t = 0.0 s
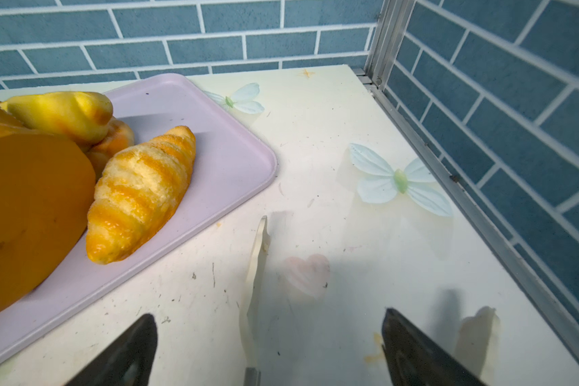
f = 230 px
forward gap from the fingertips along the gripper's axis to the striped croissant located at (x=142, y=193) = 100 millimeters
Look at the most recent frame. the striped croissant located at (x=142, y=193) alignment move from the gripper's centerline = left 95 millimeters, up 5 millimeters
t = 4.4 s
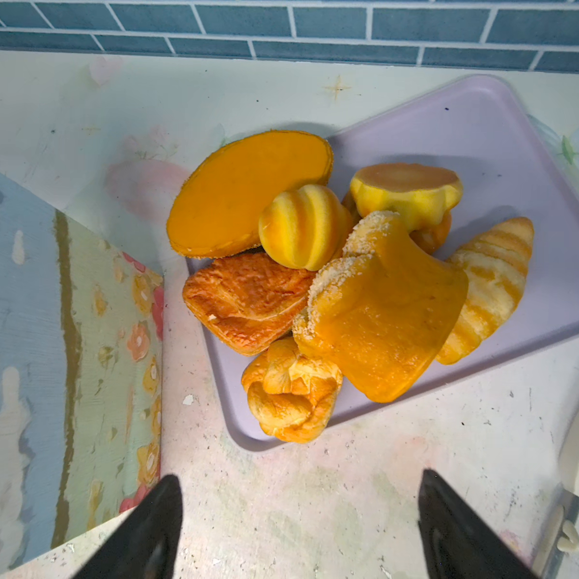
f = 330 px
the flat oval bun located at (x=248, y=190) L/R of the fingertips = left
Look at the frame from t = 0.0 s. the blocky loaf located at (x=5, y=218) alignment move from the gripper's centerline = left 154 millimeters, up 13 millimeters
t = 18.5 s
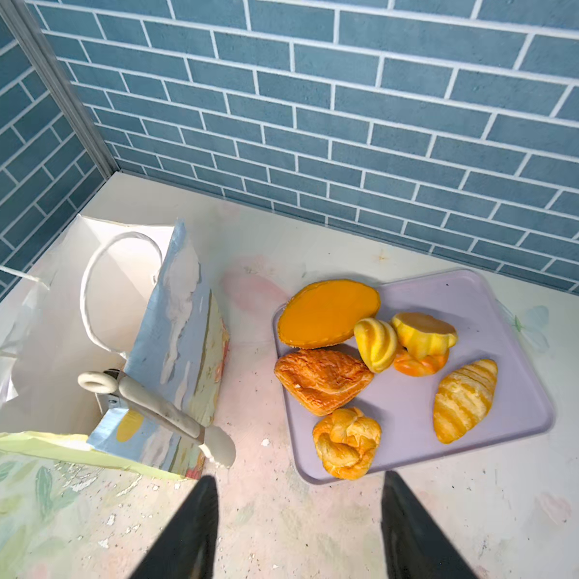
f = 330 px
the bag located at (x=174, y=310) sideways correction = left 109 millimeters
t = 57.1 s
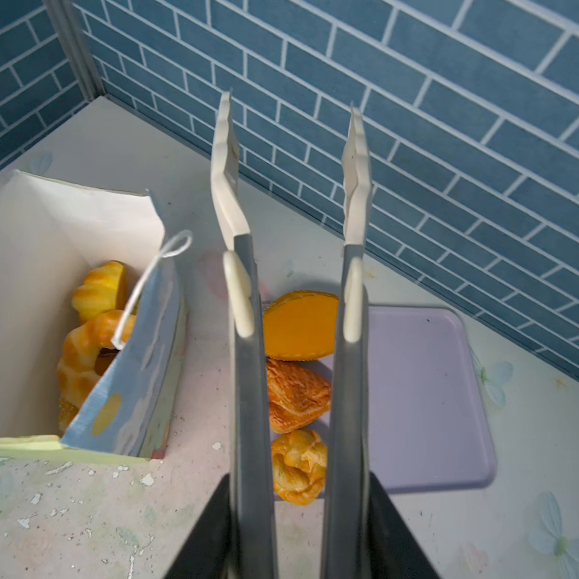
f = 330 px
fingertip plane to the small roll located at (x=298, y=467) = 232 millimeters
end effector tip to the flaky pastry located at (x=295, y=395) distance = 356 millimeters
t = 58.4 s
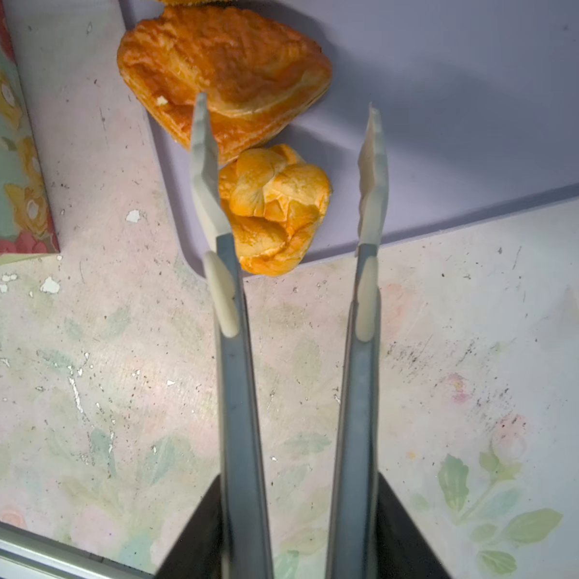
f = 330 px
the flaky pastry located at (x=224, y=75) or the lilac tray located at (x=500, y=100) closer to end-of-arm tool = the flaky pastry
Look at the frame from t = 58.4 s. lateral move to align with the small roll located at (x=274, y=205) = left 11 millimeters
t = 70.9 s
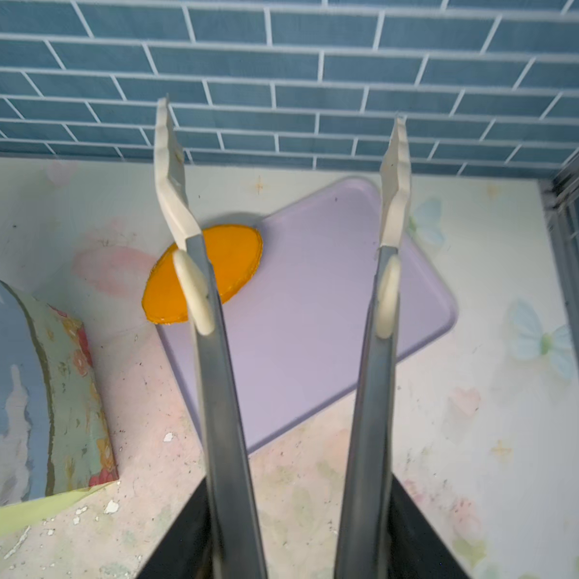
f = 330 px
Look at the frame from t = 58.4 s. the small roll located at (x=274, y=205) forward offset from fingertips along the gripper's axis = 170 millimeters
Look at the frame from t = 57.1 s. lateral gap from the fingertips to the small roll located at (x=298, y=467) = right 9 millimeters
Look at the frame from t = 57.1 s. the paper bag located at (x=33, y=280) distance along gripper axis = 229 millimeters
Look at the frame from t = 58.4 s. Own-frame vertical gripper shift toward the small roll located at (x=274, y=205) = up
